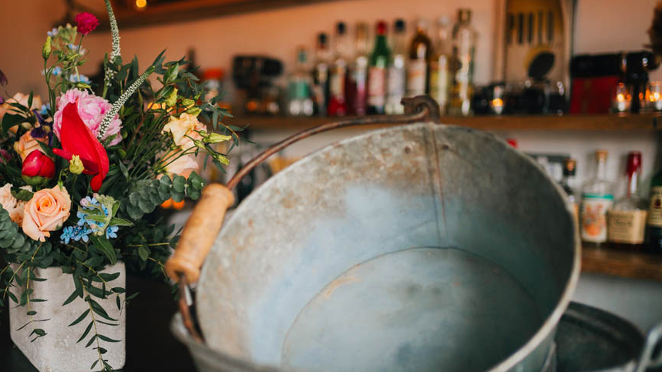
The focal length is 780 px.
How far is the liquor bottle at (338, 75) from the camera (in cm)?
281.8
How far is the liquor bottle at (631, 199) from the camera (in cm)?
214.3
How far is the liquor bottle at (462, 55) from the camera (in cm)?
245.9
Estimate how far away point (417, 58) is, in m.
2.547
